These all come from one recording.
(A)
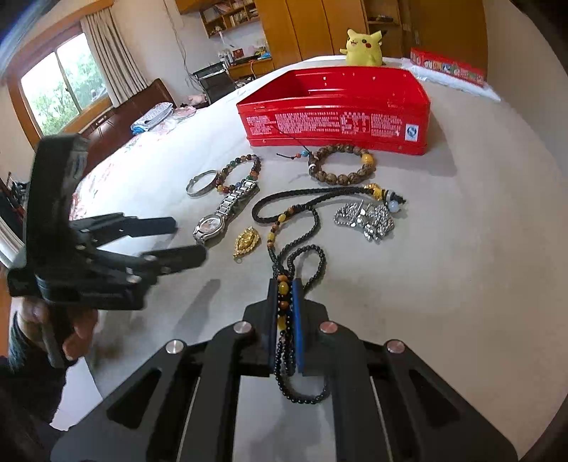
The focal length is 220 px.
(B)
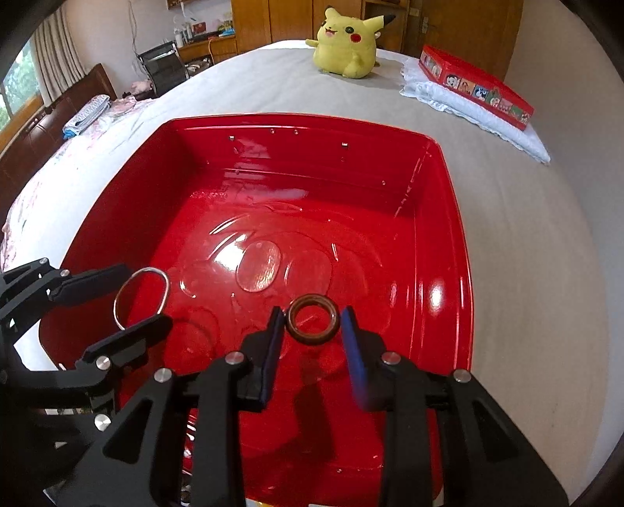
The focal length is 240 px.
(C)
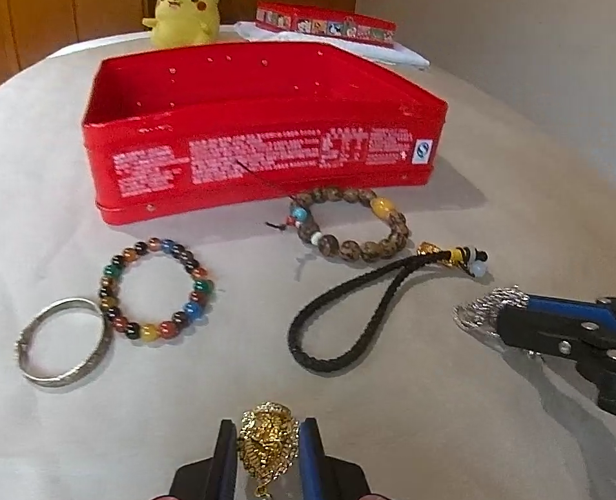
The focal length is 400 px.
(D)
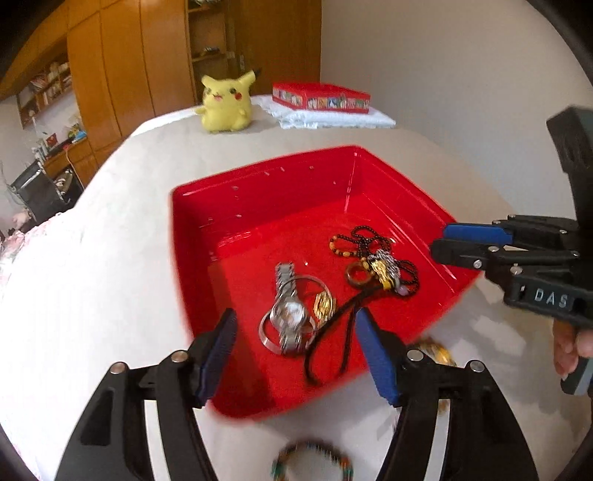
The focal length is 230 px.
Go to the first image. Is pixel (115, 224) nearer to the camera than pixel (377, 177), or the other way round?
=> Pretty sure it's pixel (115, 224).
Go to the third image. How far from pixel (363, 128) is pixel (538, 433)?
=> The distance is about 203 mm.
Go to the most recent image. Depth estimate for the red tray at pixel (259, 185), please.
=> Looks like 262 mm.
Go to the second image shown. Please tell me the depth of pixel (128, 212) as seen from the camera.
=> It's roughly 157 mm from the lens.
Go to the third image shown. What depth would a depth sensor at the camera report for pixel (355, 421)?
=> Roughly 141 mm.
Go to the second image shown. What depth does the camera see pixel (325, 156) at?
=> The depth is 190 mm.
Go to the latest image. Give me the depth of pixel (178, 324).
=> That's 184 mm.
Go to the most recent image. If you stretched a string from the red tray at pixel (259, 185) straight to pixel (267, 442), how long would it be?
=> Around 262 mm.
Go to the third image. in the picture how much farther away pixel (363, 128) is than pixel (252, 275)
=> Something like 52 mm.
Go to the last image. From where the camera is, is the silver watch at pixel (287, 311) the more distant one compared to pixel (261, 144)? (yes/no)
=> No
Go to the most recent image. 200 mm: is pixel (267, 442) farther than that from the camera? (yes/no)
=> No
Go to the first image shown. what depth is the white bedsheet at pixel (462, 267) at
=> 122 mm from the camera.
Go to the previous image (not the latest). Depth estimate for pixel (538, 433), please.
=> Maybe 142 mm.
